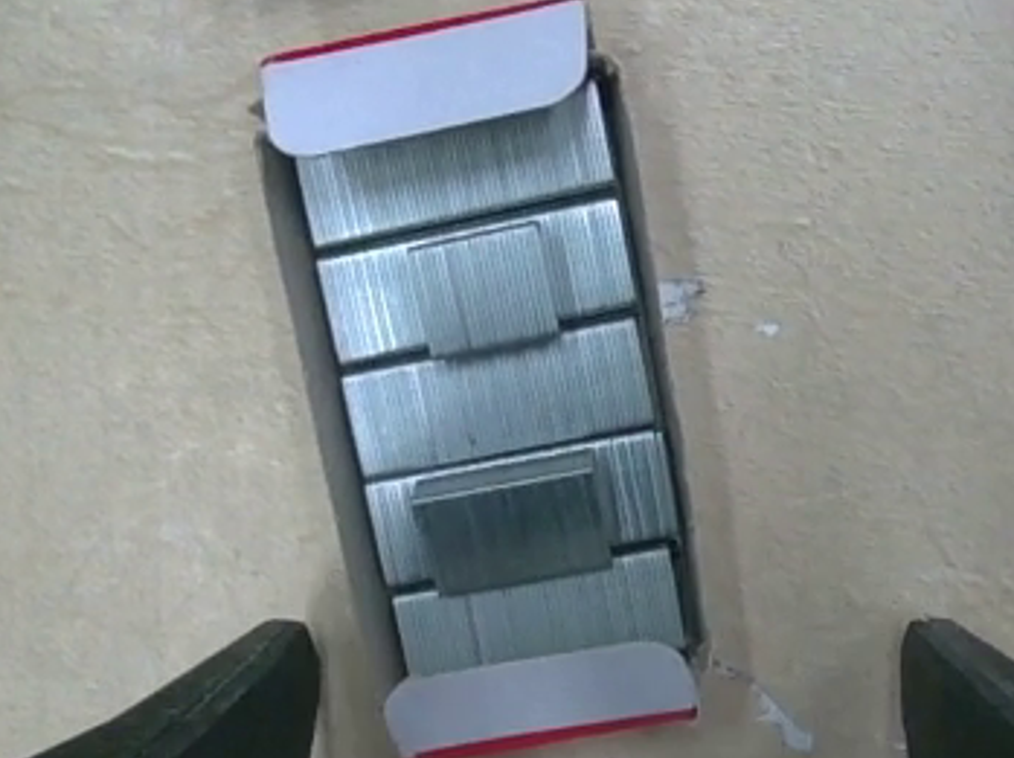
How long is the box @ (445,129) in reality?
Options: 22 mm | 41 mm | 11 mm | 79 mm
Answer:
79 mm
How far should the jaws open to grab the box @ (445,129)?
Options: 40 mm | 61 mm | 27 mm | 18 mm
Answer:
40 mm
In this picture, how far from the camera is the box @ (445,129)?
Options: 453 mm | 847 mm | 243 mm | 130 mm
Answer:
130 mm
